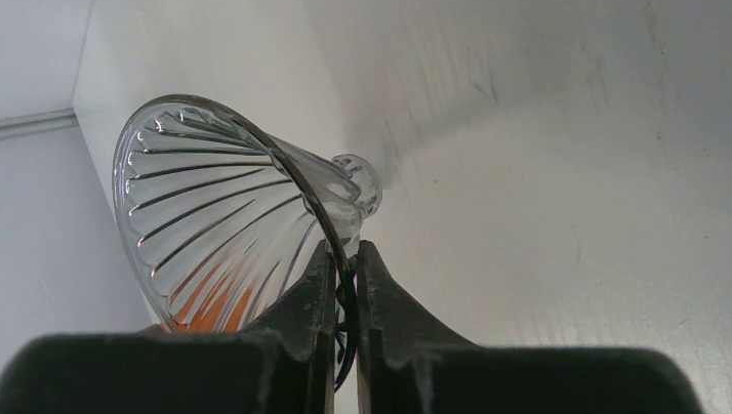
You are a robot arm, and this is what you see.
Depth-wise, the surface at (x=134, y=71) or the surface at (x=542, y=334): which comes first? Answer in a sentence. In the comparison between the surface at (x=134, y=71) and the surface at (x=542, y=334), the closer to the camera is the surface at (x=542, y=334).
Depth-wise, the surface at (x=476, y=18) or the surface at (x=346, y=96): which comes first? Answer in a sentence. In the comparison between the surface at (x=476, y=18) and the surface at (x=346, y=96), the closer to the camera is the surface at (x=476, y=18).
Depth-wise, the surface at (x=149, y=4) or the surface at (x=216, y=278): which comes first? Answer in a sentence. In the comparison between the surface at (x=149, y=4) and the surface at (x=216, y=278), the closer to the camera is the surface at (x=216, y=278).
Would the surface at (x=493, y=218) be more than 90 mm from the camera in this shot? Yes.
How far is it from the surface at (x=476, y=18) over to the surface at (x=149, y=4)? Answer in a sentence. The surface at (x=476, y=18) and the surface at (x=149, y=4) are 330 mm apart.
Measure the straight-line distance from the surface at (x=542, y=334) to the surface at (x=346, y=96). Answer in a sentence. Between the surface at (x=542, y=334) and the surface at (x=346, y=96), the distance is 132 mm.
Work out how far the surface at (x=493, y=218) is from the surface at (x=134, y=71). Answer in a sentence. The surface at (x=493, y=218) and the surface at (x=134, y=71) are 432 mm apart.
